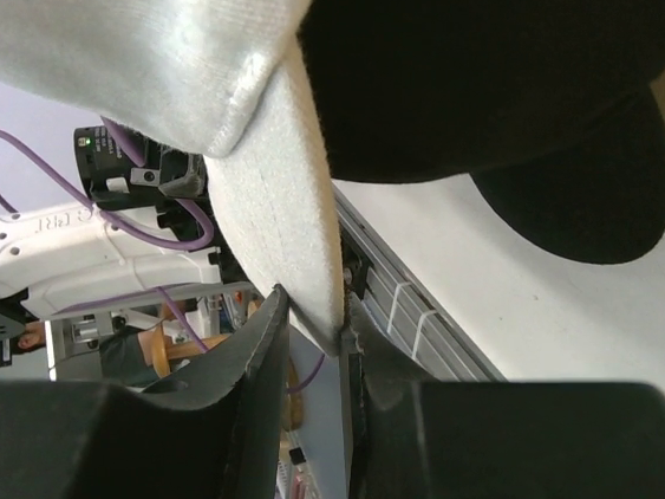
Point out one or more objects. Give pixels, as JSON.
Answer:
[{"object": "white cap", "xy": [275, 222]}]

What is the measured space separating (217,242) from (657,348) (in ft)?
1.247

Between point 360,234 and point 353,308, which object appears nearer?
point 353,308

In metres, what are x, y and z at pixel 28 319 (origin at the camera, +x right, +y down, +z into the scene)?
(-0.313, 0.072, 0.475)

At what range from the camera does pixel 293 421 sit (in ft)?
2.714

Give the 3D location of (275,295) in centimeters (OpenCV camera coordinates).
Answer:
(-1.7, 1.3, 13.6)

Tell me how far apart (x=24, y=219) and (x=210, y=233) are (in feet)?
0.544

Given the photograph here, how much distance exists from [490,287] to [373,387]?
0.271 meters

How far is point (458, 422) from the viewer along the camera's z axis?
3.3 centimetres

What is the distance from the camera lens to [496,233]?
1.013 feet

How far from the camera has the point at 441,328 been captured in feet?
1.267

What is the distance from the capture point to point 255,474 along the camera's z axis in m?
0.096

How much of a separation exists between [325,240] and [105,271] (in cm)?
41.9

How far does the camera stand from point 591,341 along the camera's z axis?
9.88 inches

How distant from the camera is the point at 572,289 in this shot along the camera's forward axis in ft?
0.845

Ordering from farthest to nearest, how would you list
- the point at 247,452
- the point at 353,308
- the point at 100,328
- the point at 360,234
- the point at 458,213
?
1. the point at 100,328
2. the point at 360,234
3. the point at 458,213
4. the point at 353,308
5. the point at 247,452

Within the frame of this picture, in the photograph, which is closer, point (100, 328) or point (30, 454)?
point (30, 454)

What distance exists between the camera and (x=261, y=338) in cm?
10.2
